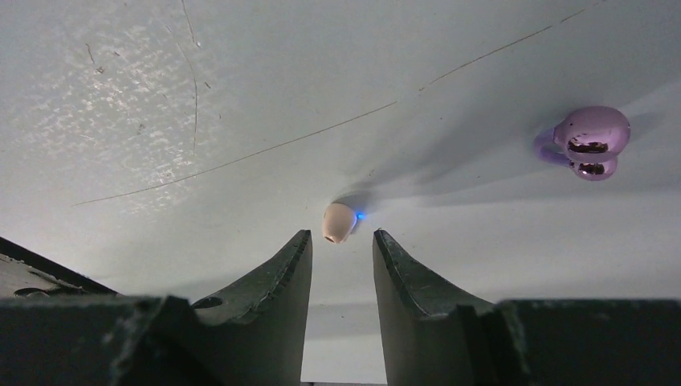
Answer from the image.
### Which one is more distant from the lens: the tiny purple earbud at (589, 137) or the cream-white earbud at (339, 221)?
cream-white earbud

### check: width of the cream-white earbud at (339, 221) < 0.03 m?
yep

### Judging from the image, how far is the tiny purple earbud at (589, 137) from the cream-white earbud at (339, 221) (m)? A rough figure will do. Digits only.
0.10

